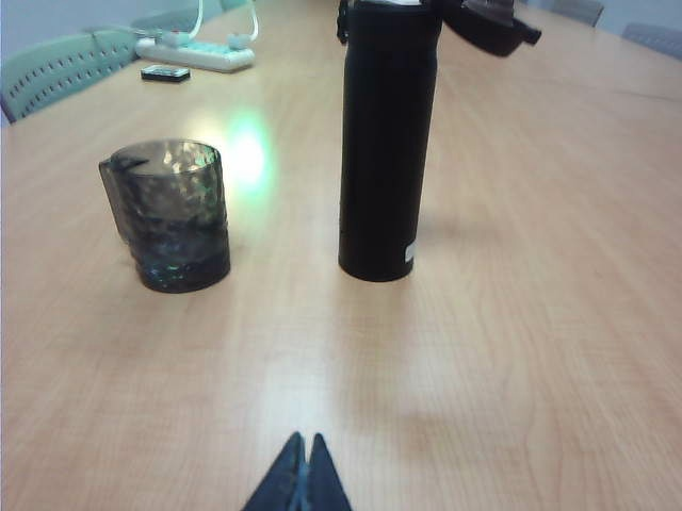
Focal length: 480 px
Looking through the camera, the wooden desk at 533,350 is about 12.8 in away.
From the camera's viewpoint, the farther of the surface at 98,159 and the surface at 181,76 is the surface at 181,76.
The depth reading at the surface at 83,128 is 27.8 in.
